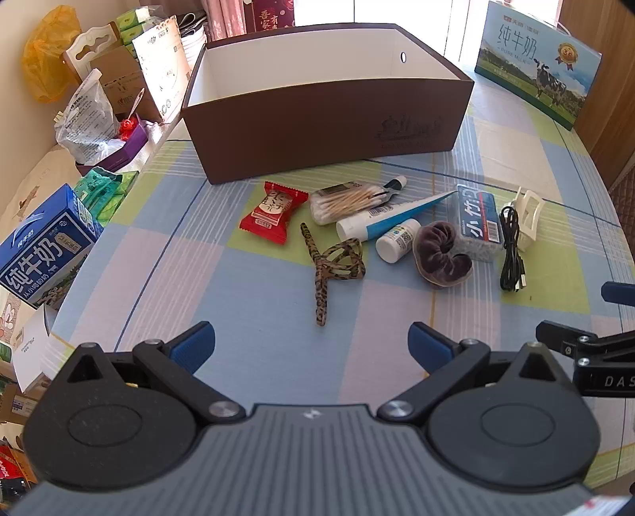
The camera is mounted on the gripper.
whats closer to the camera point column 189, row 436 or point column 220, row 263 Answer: Point column 189, row 436, I think.
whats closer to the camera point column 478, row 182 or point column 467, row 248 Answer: Point column 467, row 248, I think.
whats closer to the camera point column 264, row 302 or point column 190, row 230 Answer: Point column 264, row 302, I think.
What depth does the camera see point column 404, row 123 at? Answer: It's about 12.9in away.
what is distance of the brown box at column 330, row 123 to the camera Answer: It's about 12.4in away.
